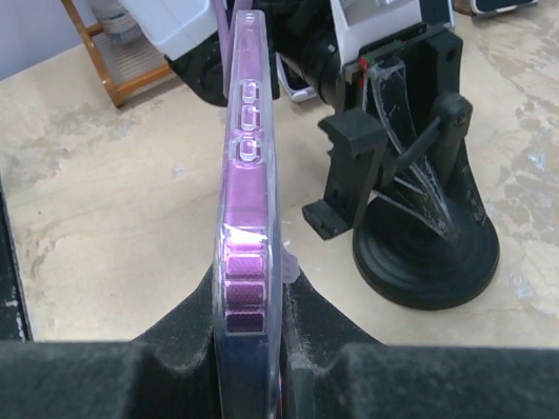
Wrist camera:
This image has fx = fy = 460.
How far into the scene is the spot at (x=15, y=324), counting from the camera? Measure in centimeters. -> 38.7 centimeters
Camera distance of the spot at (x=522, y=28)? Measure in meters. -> 0.528 meters
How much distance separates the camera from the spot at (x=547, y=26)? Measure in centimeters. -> 52.4 centimeters
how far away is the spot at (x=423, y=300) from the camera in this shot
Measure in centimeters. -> 33.9 centimeters
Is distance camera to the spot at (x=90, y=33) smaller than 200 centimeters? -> Yep
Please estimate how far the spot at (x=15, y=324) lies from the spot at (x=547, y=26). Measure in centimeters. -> 63.0 centimeters
